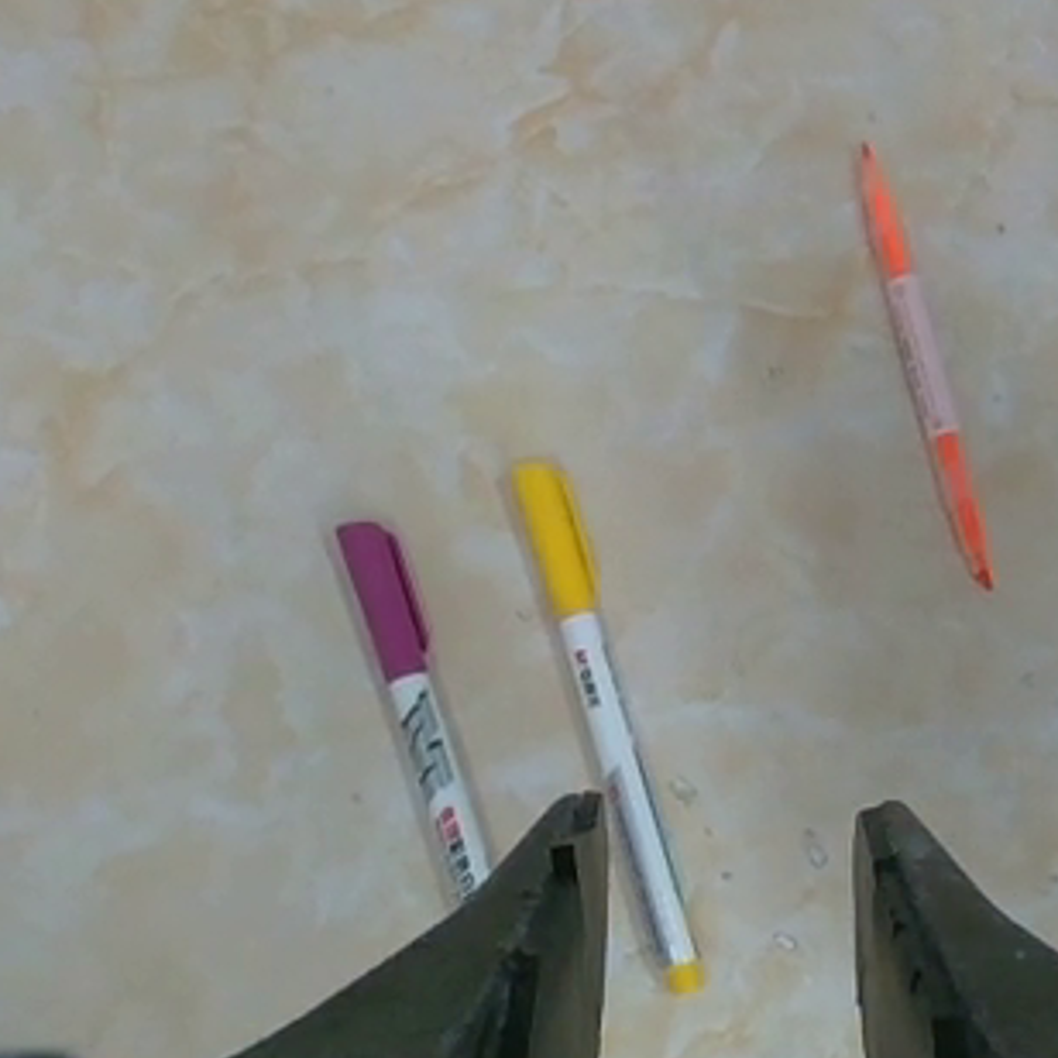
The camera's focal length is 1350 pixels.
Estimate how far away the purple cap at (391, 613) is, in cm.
34.2
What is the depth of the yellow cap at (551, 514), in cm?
35.9
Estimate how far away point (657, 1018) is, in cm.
34.0
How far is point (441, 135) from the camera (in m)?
0.37
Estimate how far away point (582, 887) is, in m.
0.12
